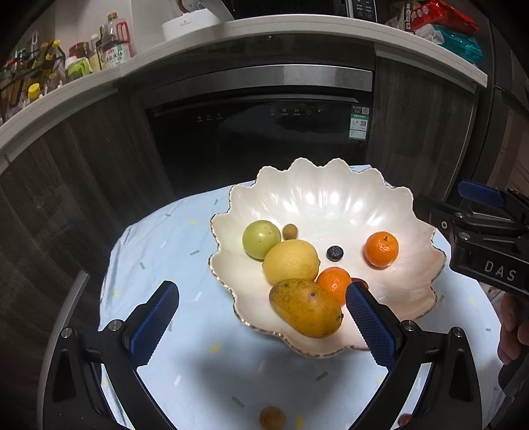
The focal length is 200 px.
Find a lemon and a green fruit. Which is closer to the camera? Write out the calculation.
Lemon: pixel (291, 261), depth ≈ 20.0 cm
Green fruit: pixel (261, 238), depth ≈ 23.7 cm
Comparison: 20.0 < 23.7
Answer: lemon
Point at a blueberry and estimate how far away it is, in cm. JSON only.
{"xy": [335, 253], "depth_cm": 24.8}
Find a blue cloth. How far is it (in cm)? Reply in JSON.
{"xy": [158, 251], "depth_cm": 29.5}
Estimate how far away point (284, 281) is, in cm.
18.7
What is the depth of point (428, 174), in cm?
42.3
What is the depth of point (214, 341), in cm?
19.8
